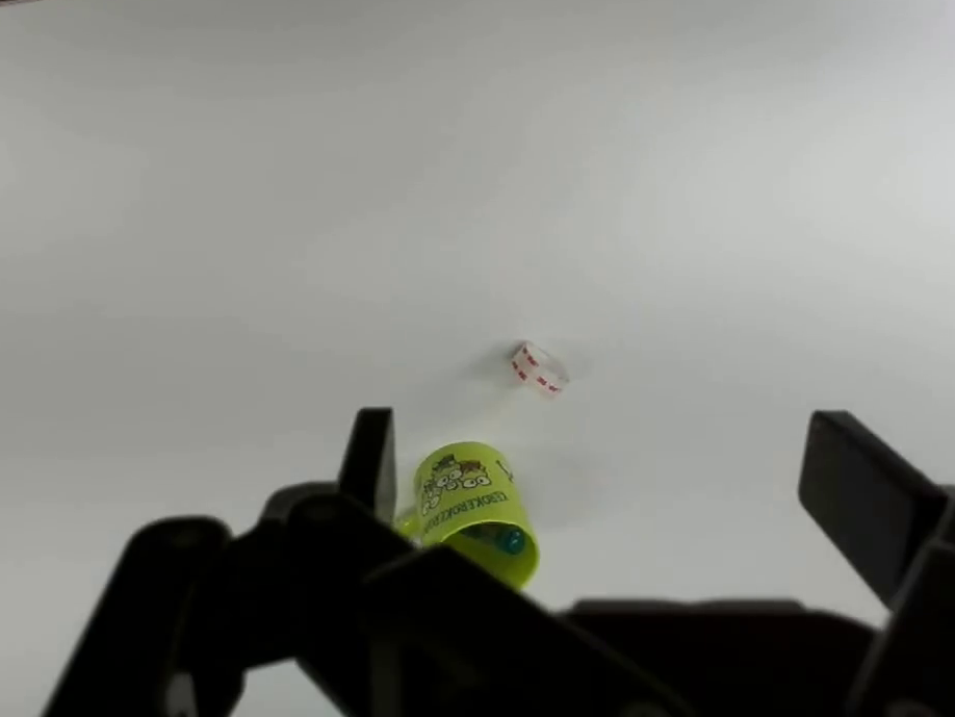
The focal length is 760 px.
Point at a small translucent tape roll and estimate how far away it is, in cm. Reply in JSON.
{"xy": [537, 369], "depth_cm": 55.2}
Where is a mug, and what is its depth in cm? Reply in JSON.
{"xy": [468, 515], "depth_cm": 54.4}
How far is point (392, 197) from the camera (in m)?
0.509
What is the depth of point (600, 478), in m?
0.666
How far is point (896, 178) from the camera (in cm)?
56.8
